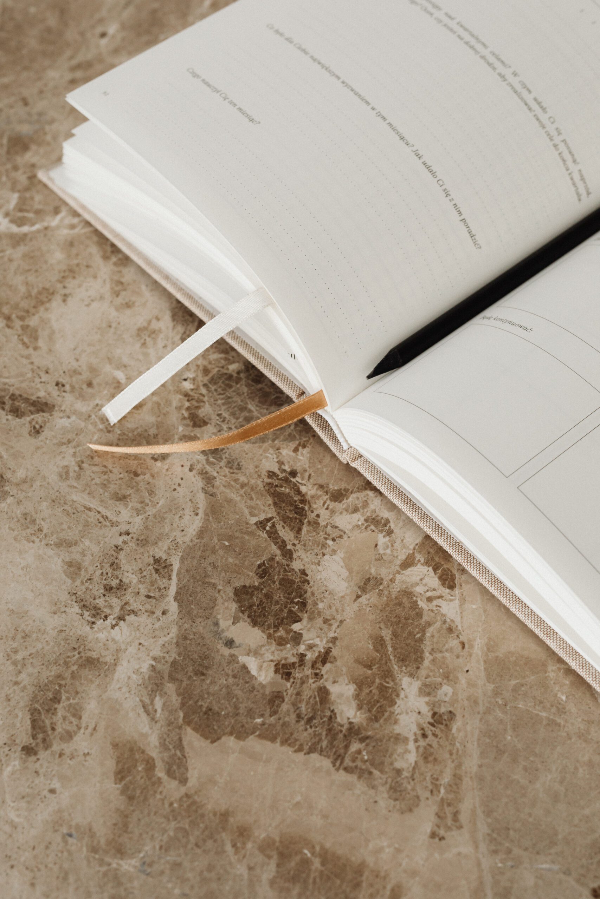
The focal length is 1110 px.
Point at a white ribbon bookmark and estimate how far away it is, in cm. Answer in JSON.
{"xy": [185, 352], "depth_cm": 35.7}
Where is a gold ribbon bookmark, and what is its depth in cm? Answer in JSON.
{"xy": [238, 433], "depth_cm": 35.9}
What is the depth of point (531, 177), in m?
0.379
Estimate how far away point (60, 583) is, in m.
0.346
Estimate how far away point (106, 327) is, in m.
0.399
